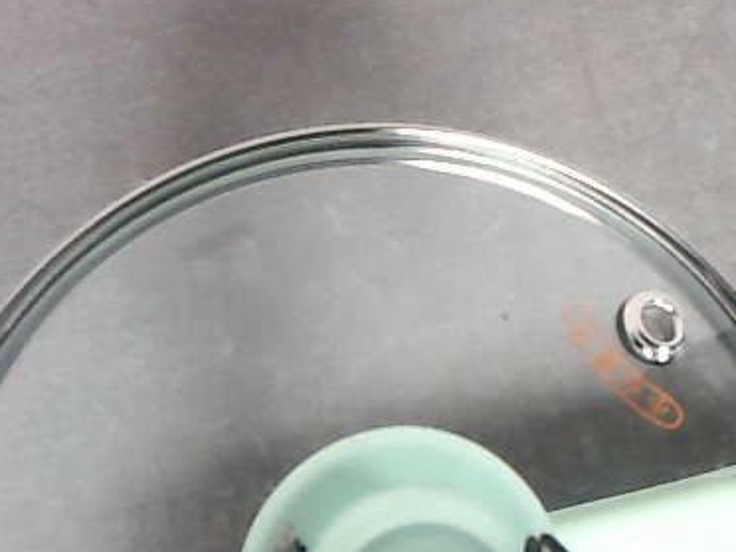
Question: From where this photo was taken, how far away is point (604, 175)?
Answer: 41.3 centimeters

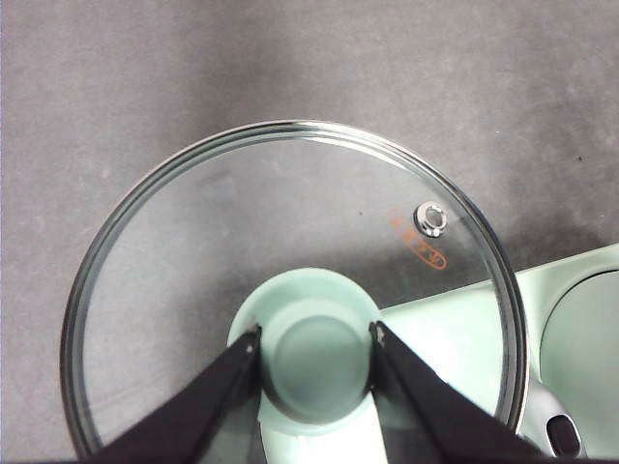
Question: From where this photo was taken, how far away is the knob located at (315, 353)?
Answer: 10.6 centimeters

